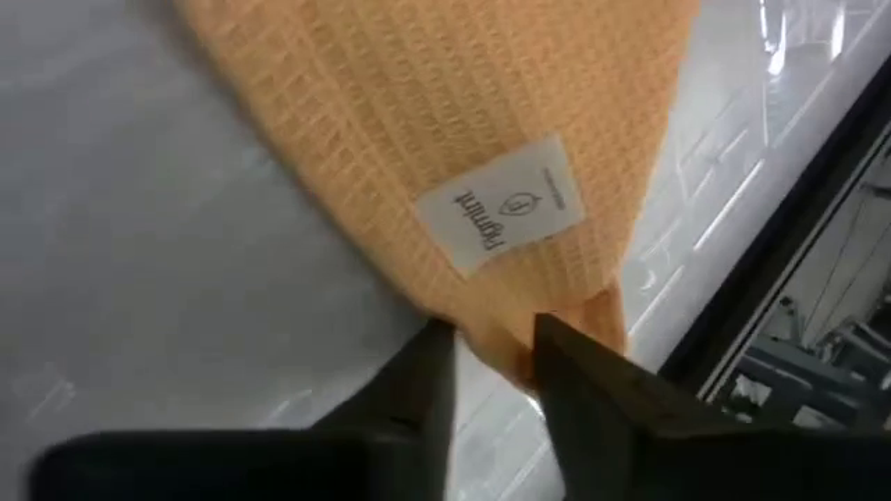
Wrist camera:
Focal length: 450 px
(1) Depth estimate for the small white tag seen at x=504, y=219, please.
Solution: 0.104m
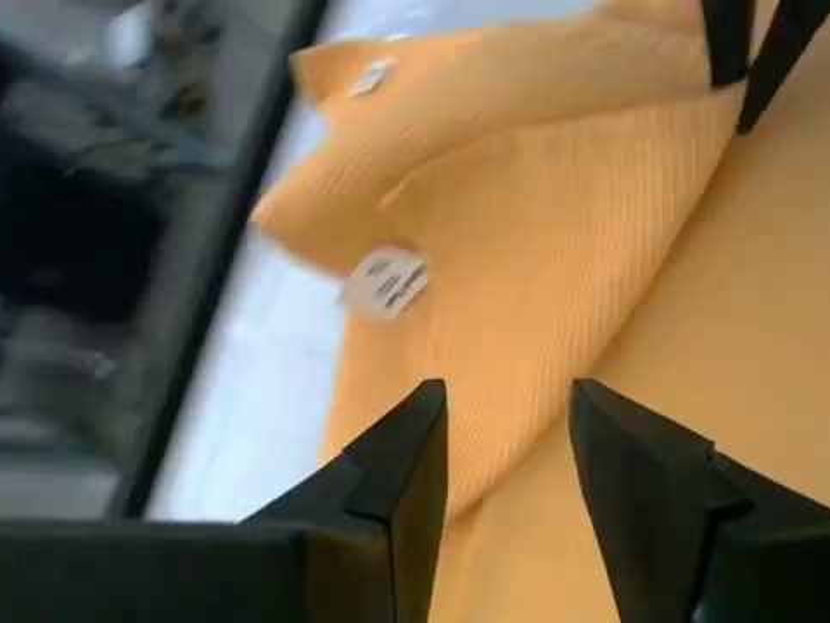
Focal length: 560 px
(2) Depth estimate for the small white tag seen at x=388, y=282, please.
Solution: 0.261m
